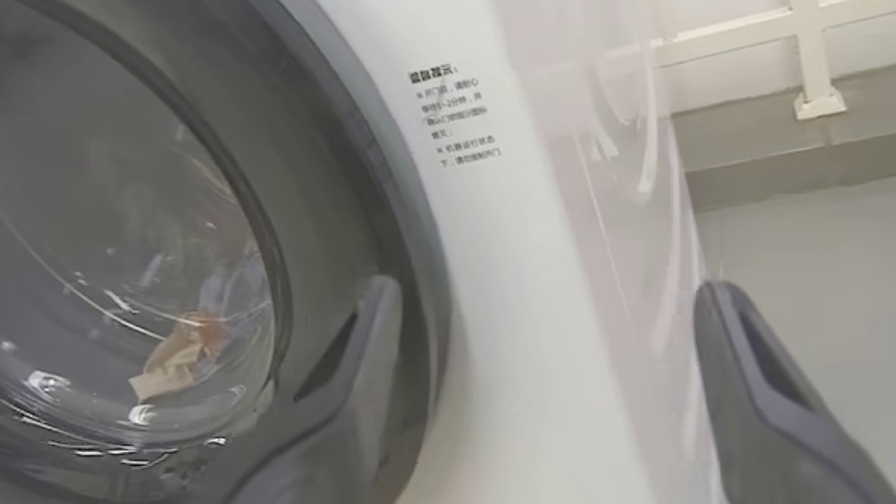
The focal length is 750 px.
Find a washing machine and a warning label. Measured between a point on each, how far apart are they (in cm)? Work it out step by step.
Washing machine: at (101, 25), depth ≈ 32.9 cm
Warning label: at (454, 109), depth ≈ 33.2 cm
Offset across the image ≈ 15.9 cm
Depth offset = 33.2 - 32.9 = 0.3 cm
Straight-line distance = √(offset across the image² + depth offset²) = √(15.9² + 0.3²) = 15.9 cm
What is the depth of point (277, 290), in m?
0.391
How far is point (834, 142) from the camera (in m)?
1.126
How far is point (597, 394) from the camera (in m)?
0.396
